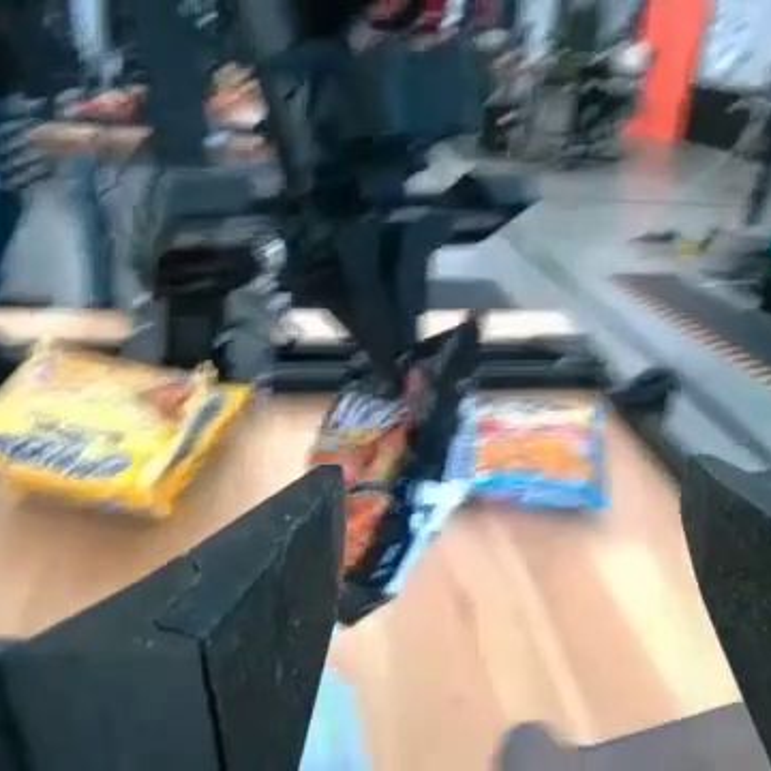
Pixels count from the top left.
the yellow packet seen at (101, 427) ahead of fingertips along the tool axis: 286 mm
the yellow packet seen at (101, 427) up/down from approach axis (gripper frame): Down 116 mm
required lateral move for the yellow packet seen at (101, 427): Left
